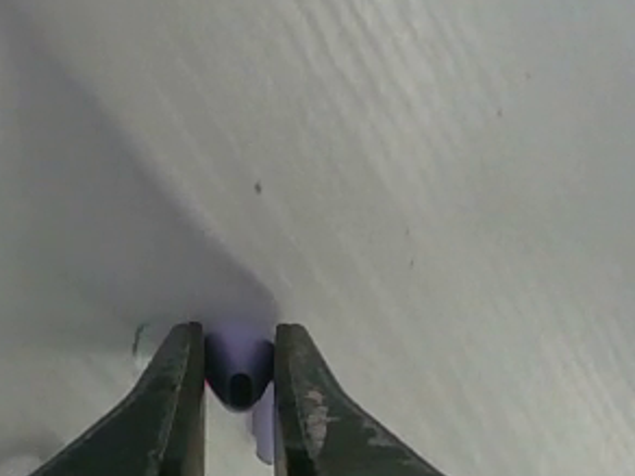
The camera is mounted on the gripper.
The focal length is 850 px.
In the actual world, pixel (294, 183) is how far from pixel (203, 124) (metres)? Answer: 0.018 m
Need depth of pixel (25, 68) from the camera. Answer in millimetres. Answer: 121 mm
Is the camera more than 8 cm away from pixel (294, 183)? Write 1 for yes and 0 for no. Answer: 1
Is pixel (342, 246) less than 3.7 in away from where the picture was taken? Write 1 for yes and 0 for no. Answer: 0
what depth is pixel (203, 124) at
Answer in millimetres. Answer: 132 mm
